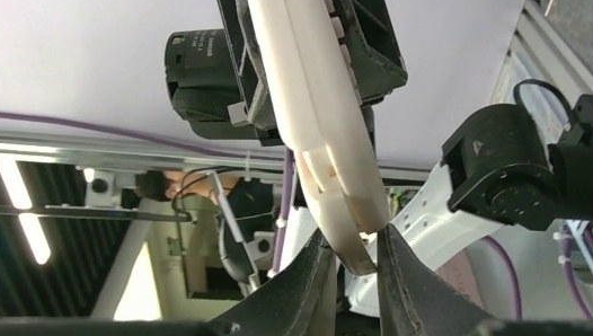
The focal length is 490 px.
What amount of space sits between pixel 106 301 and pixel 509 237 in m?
4.265

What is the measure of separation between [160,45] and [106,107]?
0.450 feet

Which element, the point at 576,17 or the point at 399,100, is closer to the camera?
the point at 576,17

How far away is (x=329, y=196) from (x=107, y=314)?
4.570 m

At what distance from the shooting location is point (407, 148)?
0.755m

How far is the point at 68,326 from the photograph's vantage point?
0.036 m

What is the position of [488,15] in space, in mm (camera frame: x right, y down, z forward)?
(251, -199, 608)

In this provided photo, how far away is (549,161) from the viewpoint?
1.099ft

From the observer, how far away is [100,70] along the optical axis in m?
0.700

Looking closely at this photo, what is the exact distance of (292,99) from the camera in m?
0.096

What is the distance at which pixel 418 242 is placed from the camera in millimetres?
410

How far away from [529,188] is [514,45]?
36.4 cm

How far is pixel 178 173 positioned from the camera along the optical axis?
30.72 inches

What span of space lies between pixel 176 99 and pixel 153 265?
4.865m

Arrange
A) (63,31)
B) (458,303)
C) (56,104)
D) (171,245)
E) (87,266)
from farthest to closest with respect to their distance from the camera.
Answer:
(171,245), (87,266), (56,104), (63,31), (458,303)

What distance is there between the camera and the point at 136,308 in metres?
4.567

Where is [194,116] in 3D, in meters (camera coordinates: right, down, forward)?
(-0.062, -0.032, 0.316)

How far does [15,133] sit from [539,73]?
0.732m

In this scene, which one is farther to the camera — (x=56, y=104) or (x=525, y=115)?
(x=56, y=104)

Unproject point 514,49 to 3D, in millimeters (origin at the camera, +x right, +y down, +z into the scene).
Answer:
(291, -159, 617)

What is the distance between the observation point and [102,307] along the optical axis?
4.252 m

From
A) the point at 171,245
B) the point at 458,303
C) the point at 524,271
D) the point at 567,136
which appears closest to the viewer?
the point at 458,303

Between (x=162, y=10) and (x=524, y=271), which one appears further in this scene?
(x=162, y=10)
